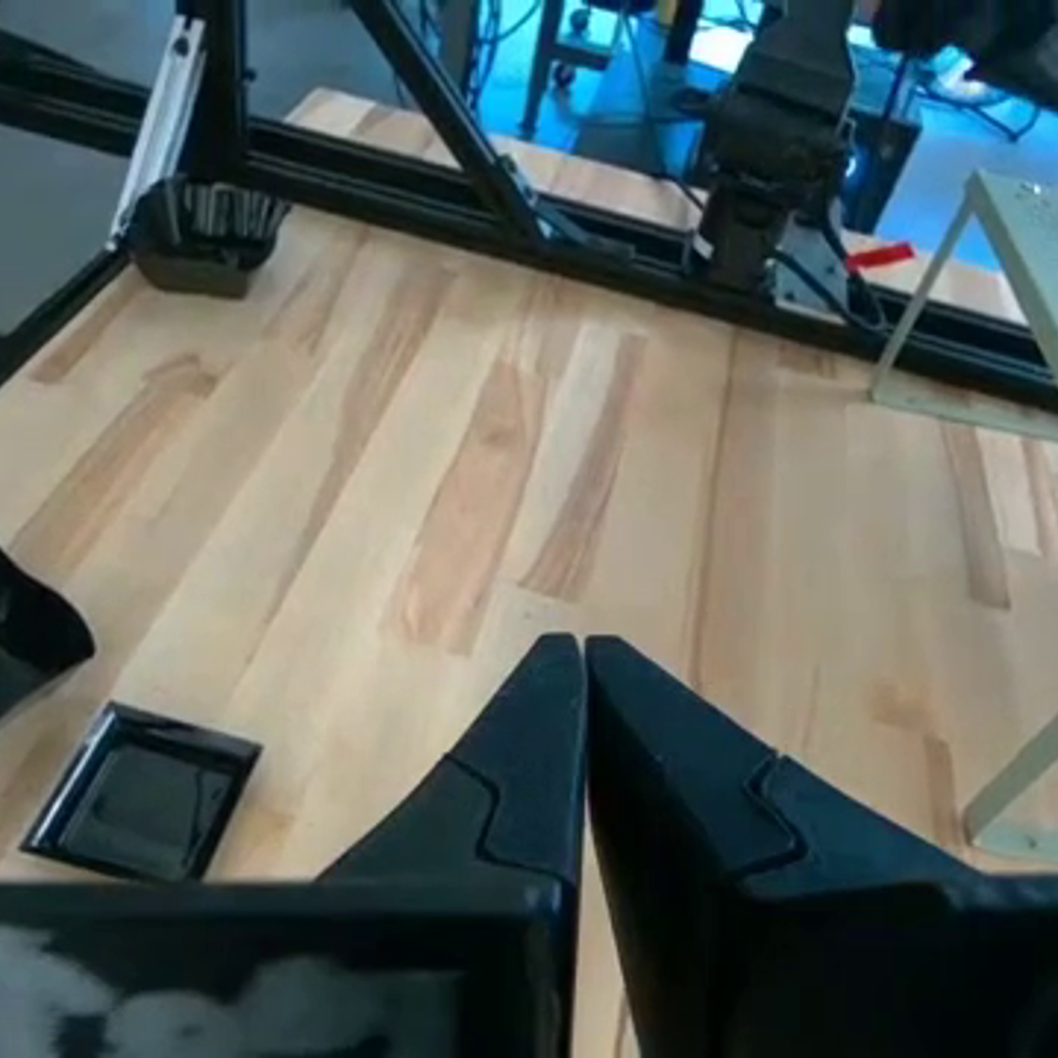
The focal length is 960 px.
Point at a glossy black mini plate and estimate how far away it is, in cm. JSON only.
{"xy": [148, 792], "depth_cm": 34.6}
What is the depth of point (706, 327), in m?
0.640
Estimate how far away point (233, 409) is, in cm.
50.7
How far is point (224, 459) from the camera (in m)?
0.479
